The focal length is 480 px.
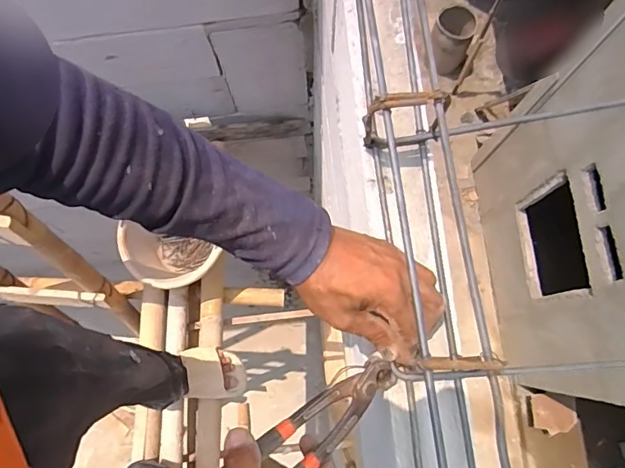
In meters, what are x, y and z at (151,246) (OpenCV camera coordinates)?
(-0.431, 0.034, 1.279)

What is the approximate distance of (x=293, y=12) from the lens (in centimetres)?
96.7

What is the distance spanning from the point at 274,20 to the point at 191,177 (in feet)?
2.540

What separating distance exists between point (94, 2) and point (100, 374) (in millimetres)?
676

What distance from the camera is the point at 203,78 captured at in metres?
1.162

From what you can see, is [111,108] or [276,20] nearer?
[111,108]

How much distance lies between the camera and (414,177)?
1.592 feet

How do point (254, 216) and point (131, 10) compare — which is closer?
point (254, 216)

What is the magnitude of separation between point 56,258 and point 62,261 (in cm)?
1.2

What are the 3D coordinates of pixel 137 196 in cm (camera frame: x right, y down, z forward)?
(-11.6, -2.5, 31.5)

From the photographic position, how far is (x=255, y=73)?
117.4 centimetres

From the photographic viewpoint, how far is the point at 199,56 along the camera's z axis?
3.524ft

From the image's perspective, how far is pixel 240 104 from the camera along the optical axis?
129.5cm

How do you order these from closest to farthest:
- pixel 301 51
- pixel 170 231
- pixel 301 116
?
pixel 170 231, pixel 301 51, pixel 301 116

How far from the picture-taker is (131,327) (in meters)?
1.343

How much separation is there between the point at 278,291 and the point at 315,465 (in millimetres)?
972

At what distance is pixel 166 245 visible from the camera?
131.8 cm

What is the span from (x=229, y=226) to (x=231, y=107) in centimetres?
102.7

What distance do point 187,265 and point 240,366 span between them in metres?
0.307

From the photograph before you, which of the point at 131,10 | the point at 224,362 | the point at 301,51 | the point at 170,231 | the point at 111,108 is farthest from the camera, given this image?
the point at 224,362

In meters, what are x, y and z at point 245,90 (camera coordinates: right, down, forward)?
(-0.174, -0.373, 1.239)

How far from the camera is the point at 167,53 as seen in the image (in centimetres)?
104.8

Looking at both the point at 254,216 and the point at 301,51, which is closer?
the point at 254,216
